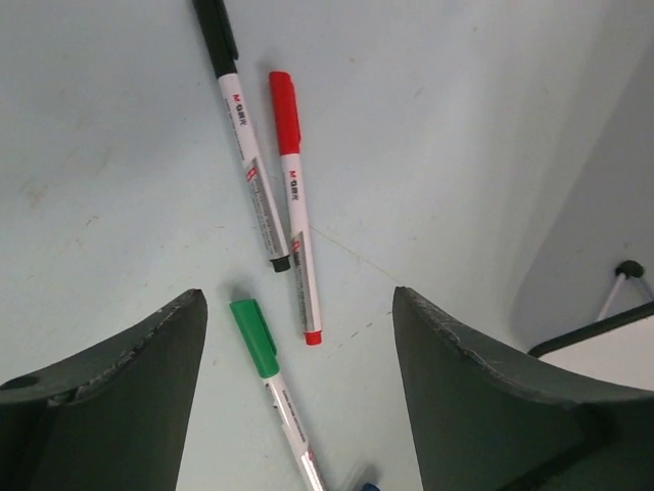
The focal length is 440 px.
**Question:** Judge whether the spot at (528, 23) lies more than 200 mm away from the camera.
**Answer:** yes

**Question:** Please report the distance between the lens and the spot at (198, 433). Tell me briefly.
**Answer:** Roughly 210 mm.

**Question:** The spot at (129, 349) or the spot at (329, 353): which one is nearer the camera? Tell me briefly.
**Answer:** The spot at (129, 349), it seems.

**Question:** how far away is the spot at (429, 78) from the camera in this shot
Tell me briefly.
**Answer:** Maybe 276 mm.

